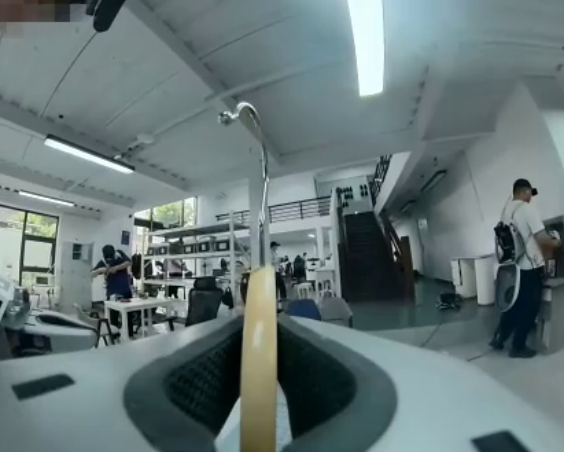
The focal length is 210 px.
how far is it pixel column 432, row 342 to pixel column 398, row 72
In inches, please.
That's roughly 118.6 in.
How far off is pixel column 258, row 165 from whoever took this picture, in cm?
317.3 cm, roughly.
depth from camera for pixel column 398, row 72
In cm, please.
Roughly 155.6 cm from the viewpoint.
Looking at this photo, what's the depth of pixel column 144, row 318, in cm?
It's about 299.1 cm away.
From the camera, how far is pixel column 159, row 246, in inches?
Around 124.8 in.
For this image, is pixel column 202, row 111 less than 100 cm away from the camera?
no
